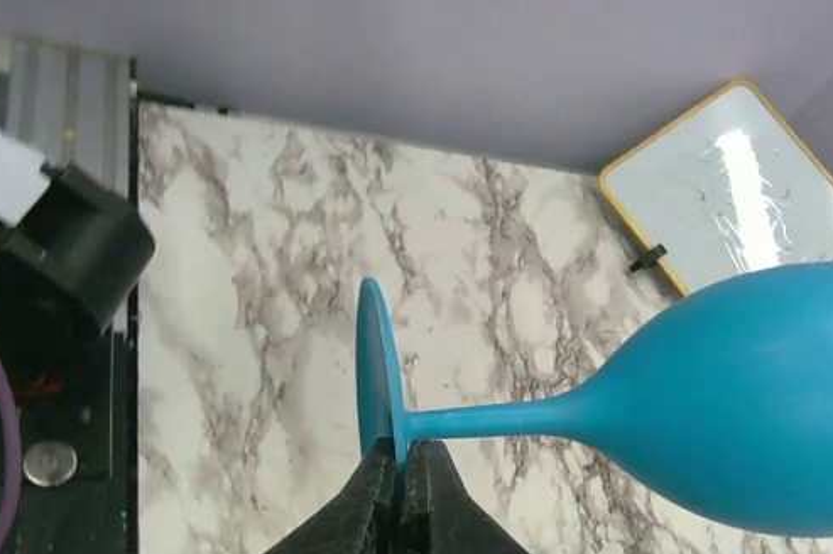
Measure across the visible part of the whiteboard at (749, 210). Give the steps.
True span ≈ 21.1 cm
Edges: (668, 276), (815, 159)
Span in the image = √((815 − 668)² + (276 − 159)²) = 188 px
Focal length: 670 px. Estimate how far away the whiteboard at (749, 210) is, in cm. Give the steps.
Depth = focal length × true span / span in the image = 670 × 21.1 / 188 = 75.2 cm
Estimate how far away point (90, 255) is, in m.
0.35
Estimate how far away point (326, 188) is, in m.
0.61
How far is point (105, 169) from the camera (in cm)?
52.8
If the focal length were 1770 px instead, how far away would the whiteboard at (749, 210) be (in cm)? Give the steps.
Depth = focal length × true span / span in the image = 1770 × 21.1 / 188 = 198.7 cm
